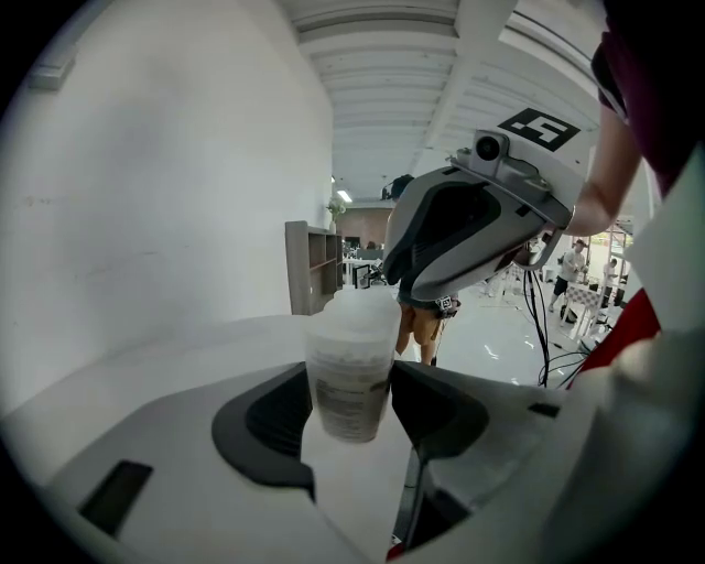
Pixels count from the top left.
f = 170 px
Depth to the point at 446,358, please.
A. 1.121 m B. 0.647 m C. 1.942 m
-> C
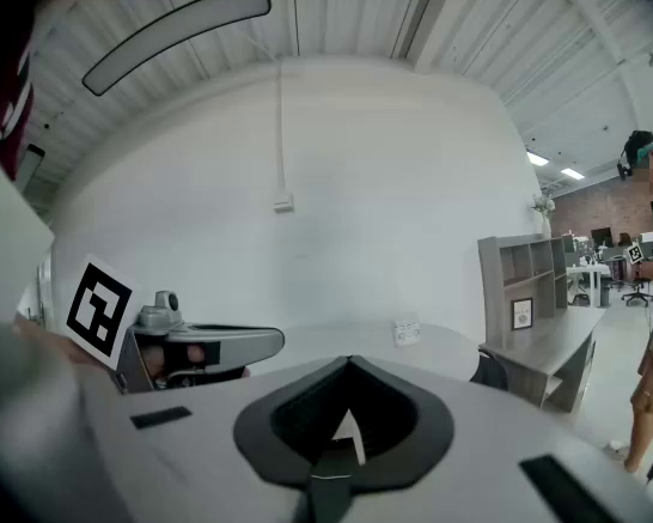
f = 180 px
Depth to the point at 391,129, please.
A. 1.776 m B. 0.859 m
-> B
